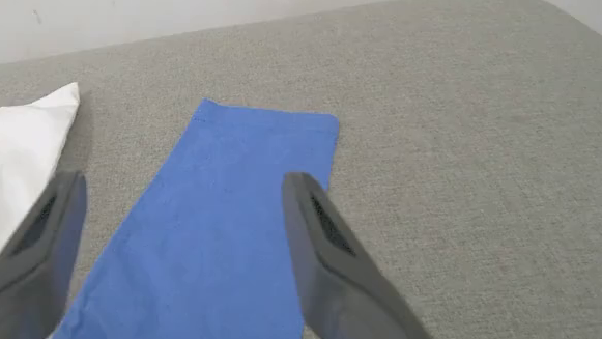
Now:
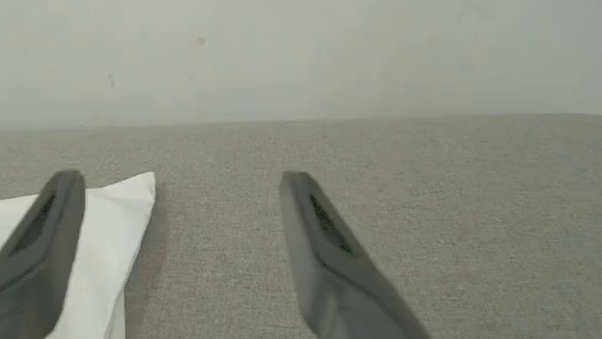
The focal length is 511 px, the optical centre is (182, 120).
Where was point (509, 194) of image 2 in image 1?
[388, 59]
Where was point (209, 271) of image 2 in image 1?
[130, 152]
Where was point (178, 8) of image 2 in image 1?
out of view
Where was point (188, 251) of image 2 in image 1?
[110, 140]
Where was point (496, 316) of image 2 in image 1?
[368, 150]
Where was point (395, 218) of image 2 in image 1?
[290, 90]
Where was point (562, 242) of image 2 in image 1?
[428, 89]
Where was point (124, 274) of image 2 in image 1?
[54, 164]
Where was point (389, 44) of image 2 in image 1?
out of view
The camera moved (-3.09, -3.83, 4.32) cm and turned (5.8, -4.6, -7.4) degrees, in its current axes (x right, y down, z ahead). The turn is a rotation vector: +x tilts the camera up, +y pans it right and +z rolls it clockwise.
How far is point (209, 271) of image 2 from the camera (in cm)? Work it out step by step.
Match in image 1: (130, 152)
Lens distortion: small
With the camera's turn undone = (130, 152) rotated by (-5.8, 4.6, 7.4) degrees = (164, 200)
Parallax in y = 200 - 271 = -71 px
Pixels from centre = 200 - 120 = 80 px
Depth = (focal length * move down - pixels from centre * move ahead) / parallax = (511 * (-3.83) - 80 * 4.32) / (-71) = (-1957.13 - 345.6) / (-71) = -2302.73 / (-71) = 32.4 cm
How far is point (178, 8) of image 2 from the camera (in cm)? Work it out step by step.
Match in image 1: out of view, so can't triangulate
Depth by eye ≈ 60.7 cm
